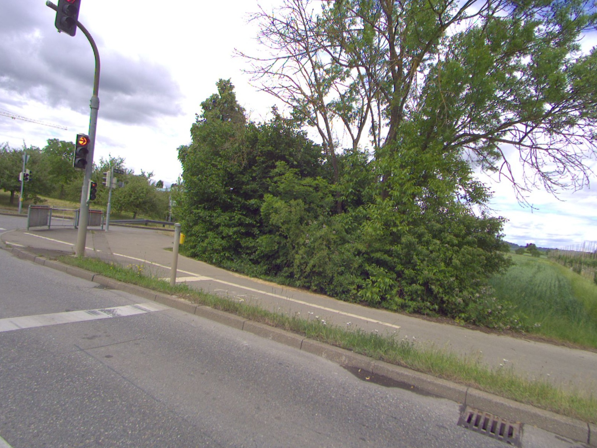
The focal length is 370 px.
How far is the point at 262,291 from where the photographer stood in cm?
964

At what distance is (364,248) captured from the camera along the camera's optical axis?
1028cm

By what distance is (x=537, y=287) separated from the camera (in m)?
19.5

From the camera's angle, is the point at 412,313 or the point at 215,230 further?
the point at 215,230

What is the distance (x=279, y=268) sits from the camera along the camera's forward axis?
12.9 metres

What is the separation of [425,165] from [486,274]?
3926 millimetres

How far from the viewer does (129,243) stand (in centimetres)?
1673

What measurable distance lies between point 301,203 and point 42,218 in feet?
42.5

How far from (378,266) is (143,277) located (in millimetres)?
5810

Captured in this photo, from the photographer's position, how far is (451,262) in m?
10.5

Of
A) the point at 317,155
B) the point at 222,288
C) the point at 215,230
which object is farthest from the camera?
the point at 317,155

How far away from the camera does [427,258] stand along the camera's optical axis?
980 centimetres

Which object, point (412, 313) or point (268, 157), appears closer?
point (412, 313)

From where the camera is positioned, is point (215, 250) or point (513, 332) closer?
point (513, 332)

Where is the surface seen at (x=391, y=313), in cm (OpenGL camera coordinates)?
(240, -222, -936)

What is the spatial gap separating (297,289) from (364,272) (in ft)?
6.58

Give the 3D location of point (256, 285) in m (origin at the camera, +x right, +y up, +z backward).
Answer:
(-1.18, -1.68, -10.48)

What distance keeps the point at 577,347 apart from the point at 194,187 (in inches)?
501

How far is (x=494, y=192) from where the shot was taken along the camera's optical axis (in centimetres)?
1089

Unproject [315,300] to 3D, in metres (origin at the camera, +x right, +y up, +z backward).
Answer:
(0.45, -1.92, -9.53)

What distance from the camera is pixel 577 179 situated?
9235mm

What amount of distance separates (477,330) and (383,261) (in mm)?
3123

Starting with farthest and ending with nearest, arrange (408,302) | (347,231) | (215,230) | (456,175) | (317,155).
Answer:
(317,155) → (215,230) → (456,175) → (347,231) → (408,302)
